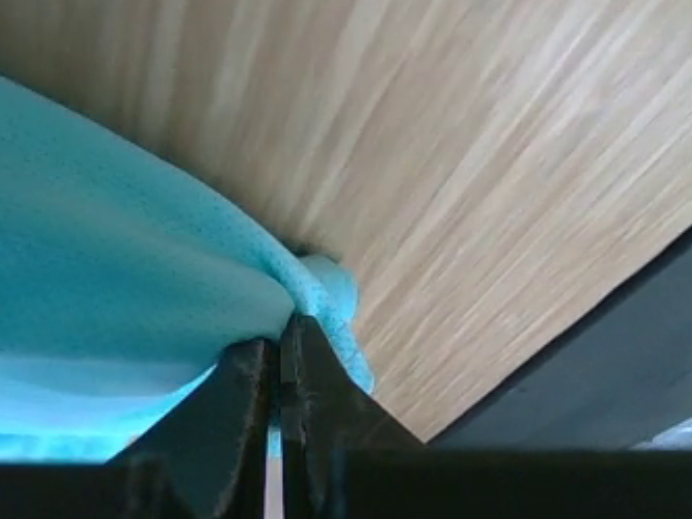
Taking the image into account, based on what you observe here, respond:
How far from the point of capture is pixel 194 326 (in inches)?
5.61

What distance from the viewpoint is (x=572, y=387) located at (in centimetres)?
28.8

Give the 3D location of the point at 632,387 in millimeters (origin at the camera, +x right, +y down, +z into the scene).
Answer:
(102, 45, 298)

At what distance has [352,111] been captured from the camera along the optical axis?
13.4 centimetres

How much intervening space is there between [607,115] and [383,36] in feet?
0.170

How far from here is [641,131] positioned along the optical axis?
15.7 centimetres

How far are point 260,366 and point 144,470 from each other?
0.259 feet

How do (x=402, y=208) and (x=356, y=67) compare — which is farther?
(x=402, y=208)

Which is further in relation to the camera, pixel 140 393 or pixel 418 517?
pixel 140 393

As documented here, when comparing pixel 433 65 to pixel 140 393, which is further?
pixel 140 393

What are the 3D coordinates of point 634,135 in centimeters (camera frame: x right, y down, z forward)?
(5.5, -2.4, 15.7)

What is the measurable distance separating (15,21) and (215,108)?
0.110 feet

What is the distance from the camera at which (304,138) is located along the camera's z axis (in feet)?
0.454

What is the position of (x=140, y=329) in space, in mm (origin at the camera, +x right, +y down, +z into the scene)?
(-36, 12, 141)

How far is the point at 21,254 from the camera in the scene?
12.4 centimetres

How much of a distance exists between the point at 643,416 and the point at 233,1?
27.8 cm

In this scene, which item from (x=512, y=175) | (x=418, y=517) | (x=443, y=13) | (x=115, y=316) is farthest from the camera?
(x=512, y=175)

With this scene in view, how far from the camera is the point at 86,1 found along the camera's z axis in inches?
4.05

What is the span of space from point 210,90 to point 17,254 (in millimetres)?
39

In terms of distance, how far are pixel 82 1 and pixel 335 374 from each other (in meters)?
0.059

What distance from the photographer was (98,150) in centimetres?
12.1

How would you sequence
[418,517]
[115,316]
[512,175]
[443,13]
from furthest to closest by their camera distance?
[512,175] > [115,316] > [443,13] > [418,517]

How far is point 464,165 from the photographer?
156 mm
